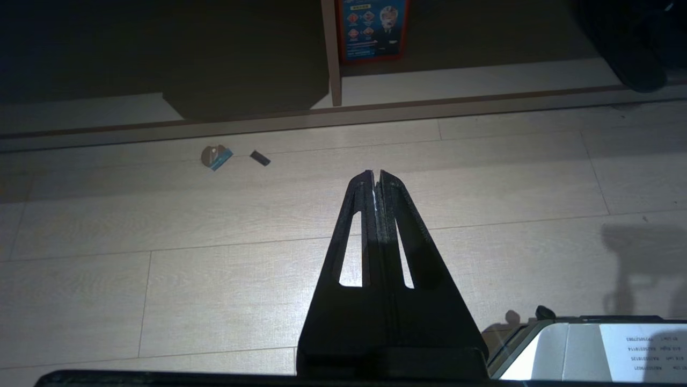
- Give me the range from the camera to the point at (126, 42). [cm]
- roughly 78.6 cm
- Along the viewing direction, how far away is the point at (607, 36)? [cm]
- roughly 73.5 cm
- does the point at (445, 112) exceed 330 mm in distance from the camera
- yes
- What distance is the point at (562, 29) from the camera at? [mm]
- roughly 761 mm
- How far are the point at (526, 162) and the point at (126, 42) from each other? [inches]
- roughly 36.5 in
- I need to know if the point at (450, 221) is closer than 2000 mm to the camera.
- yes
